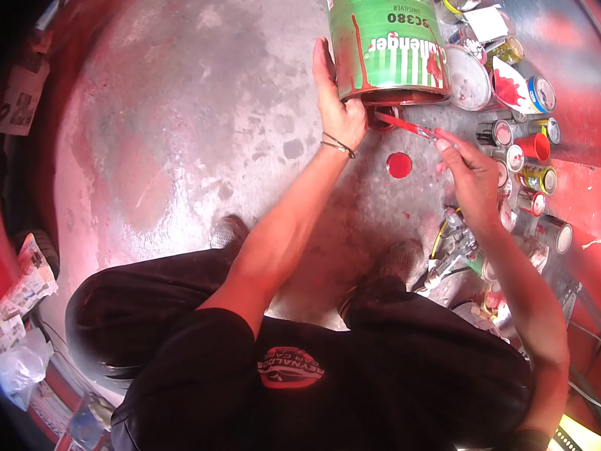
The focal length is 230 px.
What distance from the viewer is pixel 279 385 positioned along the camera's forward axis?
202 millimetres

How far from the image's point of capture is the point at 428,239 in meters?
0.523

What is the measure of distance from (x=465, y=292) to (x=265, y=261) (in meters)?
0.636

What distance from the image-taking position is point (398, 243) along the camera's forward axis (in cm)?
53.3

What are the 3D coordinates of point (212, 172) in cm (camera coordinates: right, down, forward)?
(-22.0, -13.2, 53.7)

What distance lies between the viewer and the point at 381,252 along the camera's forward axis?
545 mm

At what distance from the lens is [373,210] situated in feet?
1.705

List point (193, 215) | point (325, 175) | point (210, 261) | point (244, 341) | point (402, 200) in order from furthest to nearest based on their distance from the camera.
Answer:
point (193, 215) > point (402, 200) > point (210, 261) > point (325, 175) > point (244, 341)

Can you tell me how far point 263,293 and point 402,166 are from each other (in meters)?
0.398

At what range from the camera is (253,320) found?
0.261 metres

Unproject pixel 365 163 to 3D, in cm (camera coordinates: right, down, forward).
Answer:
(14.4, -14.1, 49.3)

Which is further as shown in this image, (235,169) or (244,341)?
(235,169)

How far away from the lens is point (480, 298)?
0.567m

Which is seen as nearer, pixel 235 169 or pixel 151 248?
pixel 235 169

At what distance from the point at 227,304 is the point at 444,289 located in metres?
0.609

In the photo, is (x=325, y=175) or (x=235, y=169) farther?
(x=235, y=169)

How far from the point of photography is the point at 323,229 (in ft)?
1.804

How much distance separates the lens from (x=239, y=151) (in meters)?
0.515

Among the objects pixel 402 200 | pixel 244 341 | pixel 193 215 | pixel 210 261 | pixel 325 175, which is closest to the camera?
pixel 244 341

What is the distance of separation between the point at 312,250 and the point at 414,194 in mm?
285

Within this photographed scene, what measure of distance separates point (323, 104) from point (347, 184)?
238mm

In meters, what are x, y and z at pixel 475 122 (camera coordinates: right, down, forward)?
(0.440, -0.276, 0.425)

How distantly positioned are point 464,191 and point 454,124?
32.3cm
